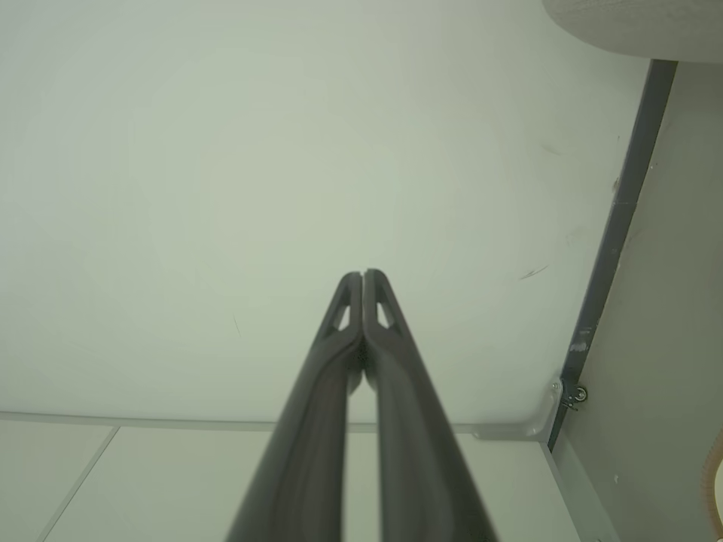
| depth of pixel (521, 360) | 0.947 m |
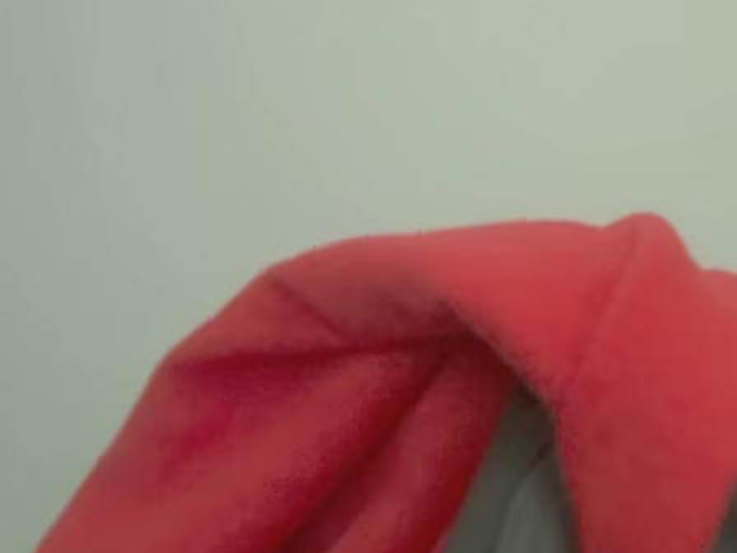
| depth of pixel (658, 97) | 0.826 m |
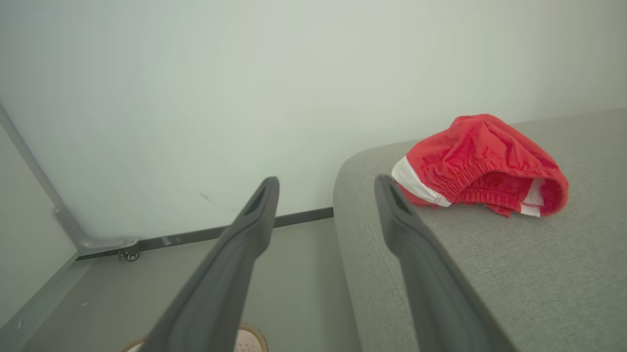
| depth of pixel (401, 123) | 0.787 m |
